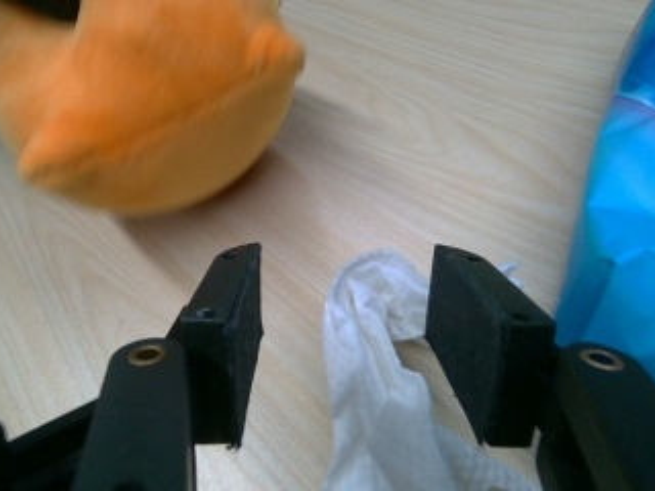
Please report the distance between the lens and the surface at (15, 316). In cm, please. I'd say 20.1 cm.
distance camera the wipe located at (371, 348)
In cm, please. Looks like 13.7 cm.
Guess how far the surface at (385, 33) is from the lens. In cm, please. 29.6 cm or so.
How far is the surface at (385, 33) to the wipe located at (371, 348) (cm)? Approximately 23.5 cm.
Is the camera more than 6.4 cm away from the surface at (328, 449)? yes
